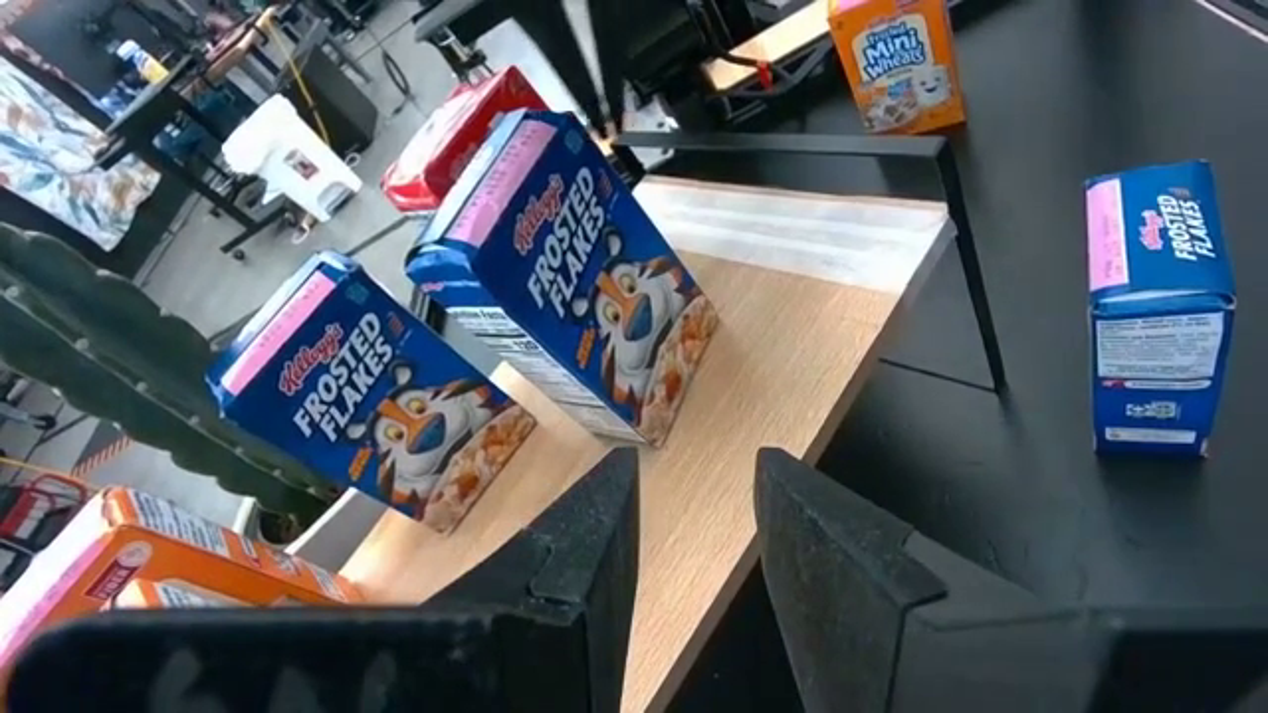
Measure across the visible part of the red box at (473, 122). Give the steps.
Physical size ≈ 7.9 cm
Edges: (389, 199), (522, 78)
Size in pixels = √((522 - 389)² + (199 - 78)²) = 180 px
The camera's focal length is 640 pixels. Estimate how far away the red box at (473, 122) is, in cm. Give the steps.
Distance = focal length · physical size / size in pixels = 640 · 7.9 / 180 = 28.1 cm
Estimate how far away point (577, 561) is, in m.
0.067
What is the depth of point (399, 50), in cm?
436.1
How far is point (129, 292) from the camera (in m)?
0.320
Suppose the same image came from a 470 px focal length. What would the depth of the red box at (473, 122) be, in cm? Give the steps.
Distance = focal length · physical size / size in pixels = 470 · 7.9 / 180 = 20.6 cm
